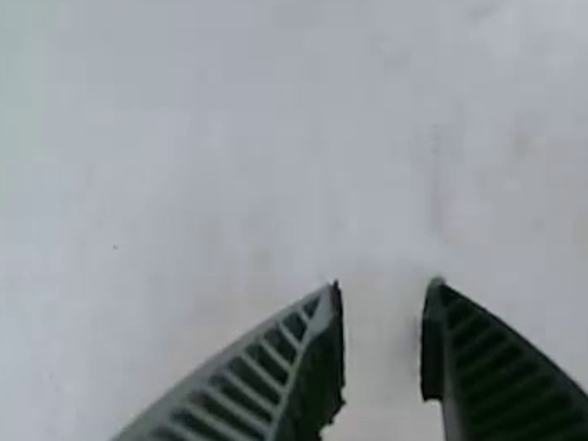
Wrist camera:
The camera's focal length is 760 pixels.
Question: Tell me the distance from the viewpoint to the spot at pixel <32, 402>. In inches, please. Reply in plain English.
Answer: It's roughly 8.6 in from the lens.

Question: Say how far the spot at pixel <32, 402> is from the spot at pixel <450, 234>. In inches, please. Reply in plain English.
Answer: It comes to 4.9 in.

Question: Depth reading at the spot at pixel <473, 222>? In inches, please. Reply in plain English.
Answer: About 6.5 in.

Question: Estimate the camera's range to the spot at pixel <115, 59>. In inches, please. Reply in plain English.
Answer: Approximately 9.8 in.

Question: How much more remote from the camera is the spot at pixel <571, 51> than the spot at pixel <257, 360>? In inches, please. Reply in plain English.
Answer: 2.1 in more distance.

